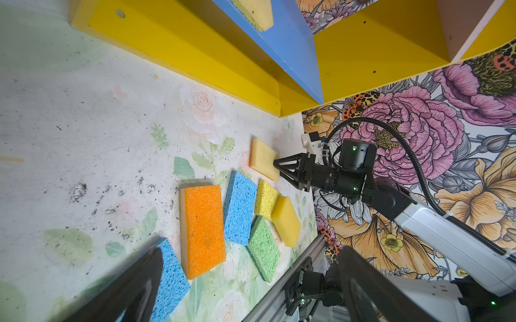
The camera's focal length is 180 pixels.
**Before the grasp: does the orange rectangular sponge @ 203,246 fit within a 10 cm grip aperture? Answer yes or no.**
Yes

**how long is the green sponge @ 262,247 actually, not in the image**
12.2 cm

**Compare the depth of the blue sponge @ 239,205 and the orange rectangular sponge @ 203,246; which is closer to the camera?**
The orange rectangular sponge

